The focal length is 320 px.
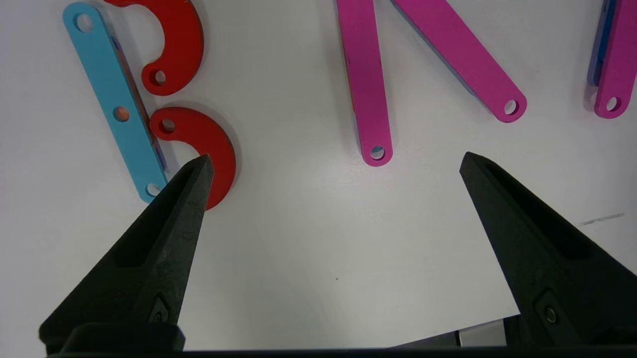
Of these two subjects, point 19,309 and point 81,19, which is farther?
point 19,309

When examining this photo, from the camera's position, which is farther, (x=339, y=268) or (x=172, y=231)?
(x=339, y=268)

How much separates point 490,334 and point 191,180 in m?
0.29

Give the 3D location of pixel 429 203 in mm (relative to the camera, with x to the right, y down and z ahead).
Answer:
(83, 19, 232)

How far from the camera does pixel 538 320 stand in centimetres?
8.1

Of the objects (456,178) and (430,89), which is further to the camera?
(456,178)

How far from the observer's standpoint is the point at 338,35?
0.19 metres

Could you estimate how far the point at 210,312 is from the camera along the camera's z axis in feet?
0.83

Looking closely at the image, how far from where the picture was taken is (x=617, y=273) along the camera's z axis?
0.07 meters

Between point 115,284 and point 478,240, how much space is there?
9.58 inches

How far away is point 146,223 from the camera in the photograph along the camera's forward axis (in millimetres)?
85

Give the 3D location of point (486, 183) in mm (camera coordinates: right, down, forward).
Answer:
(55, 2, 103)

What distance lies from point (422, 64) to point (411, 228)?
115 mm

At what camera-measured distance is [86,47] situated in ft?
0.58

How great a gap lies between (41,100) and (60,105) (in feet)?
0.04

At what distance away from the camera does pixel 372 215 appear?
0.763ft

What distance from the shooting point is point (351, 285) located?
0.826 feet

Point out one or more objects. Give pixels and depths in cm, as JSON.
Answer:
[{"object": "blue bar", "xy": [117, 107], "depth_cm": 18.9}]
